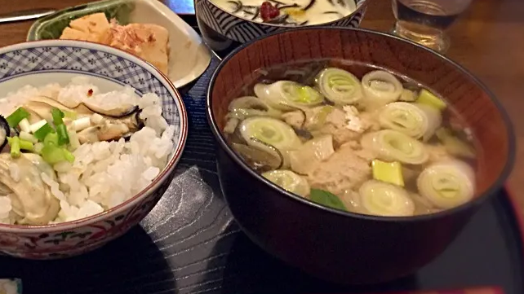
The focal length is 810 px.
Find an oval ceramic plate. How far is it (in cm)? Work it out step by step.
Pixel: (141, 13)
Opposite edges: (38, 19), (210, 52)
Size in the image = √((210 − 38)² + (52 − 19)²) = 175 px
Physical size ≈ 9.7 cm
Depth = focal length × physical size ÷ size in the image = 810 × 9.7 ÷ 175 = 44.9 cm
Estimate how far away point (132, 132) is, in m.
0.363
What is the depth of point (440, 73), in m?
0.342
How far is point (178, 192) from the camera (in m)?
0.367
